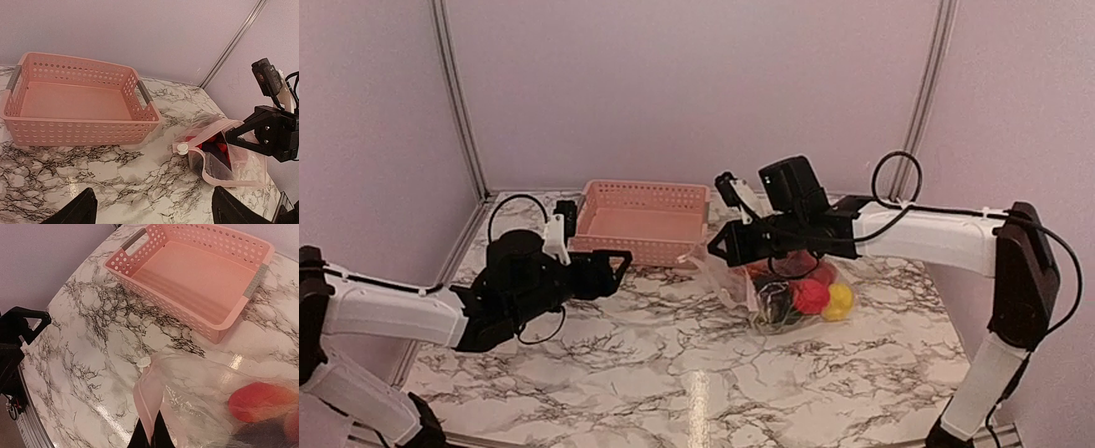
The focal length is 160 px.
Q: Guess how far point <129, 140> is from the lens.
A: About 0.321 m.
Q: Guess how far point <236, 100> is from the lens.
A: About 0.727 m.
Q: Guess how far point <274, 105> is from the lens.
A: About 0.202 m.
Q: Guess how far point <188, 90> is from the lens.
A: About 0.723 m.
